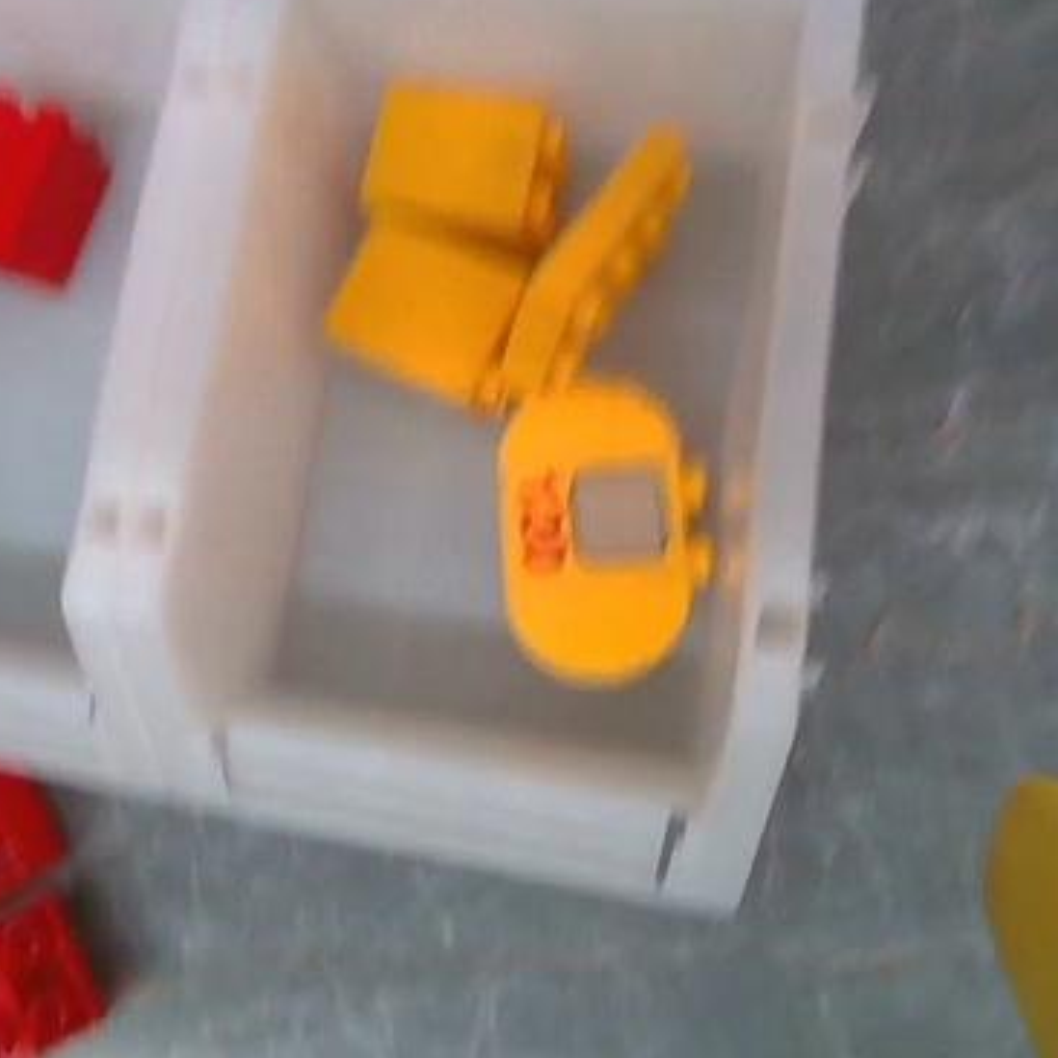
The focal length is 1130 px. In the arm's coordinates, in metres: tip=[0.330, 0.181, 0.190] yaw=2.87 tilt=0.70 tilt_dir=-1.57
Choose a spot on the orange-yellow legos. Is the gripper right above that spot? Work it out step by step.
Orange-yellow legos: at (489, 273)
Spot straight below the gripper: (595, 721)
Offset right in the image ≈ -0.018 m
Offset up in the image ≈ 0.098 m
Image right, in the arm's axes = (cos(yaw), sin(yaw)) = (cos(2.87), sin(2.87)) = (-0.963, 0.268)
Image up, in the arm's axes = (-sin(yaw), cos(yaw)) = (-0.268, -0.963)
Move = offset right × image right + offset up × image up = -0.018 × (-0.963, 0.268) + 0.098 × (-0.268, -0.963) = (-0.009, -0.099) m
Goal = tip + move = (0.330, 0.181) + (-0.009, -0.099) = (0.321, 0.082) m
Distance to move = √((-0.009)² + (-0.099)²) = 0.099 m
Lined up (within 0.02 m)? 0.099 ≥ 0.02, so no
